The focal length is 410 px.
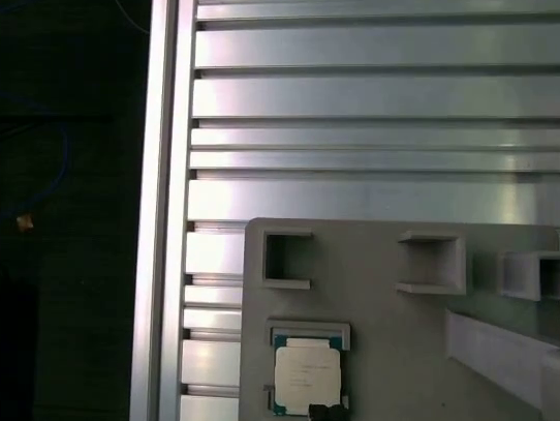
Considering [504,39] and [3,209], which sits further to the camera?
[3,209]

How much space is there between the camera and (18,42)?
4.121 ft

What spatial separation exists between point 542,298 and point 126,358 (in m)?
1.096

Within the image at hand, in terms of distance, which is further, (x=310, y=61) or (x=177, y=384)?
(x=310, y=61)

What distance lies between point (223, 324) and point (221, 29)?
22.8 centimetres

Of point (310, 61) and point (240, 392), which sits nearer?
point (240, 392)

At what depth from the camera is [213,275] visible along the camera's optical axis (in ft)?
0.993

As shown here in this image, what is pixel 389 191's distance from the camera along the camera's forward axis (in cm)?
29.8

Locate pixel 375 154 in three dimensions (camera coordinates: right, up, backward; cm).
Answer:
(7.0, 4.1, -30.3)

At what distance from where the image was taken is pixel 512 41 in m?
0.305

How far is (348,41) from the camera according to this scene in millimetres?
313

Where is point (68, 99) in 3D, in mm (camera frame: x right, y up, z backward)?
(-641, 335, -1220)

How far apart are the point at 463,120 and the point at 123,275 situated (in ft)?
3.470

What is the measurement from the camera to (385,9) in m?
0.314

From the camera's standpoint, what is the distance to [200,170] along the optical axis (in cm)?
31.3

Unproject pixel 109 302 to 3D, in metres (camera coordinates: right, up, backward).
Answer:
(-0.490, -0.263, -1.142)

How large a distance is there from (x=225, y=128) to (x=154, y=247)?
0.105m

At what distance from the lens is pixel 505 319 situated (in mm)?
279

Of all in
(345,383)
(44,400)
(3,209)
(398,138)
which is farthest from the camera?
(3,209)

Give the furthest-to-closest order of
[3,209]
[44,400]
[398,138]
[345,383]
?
[3,209]
[44,400]
[398,138]
[345,383]

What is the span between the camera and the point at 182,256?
0.303 m

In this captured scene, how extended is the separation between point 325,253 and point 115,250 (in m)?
1.011

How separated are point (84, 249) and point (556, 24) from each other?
118.2 centimetres
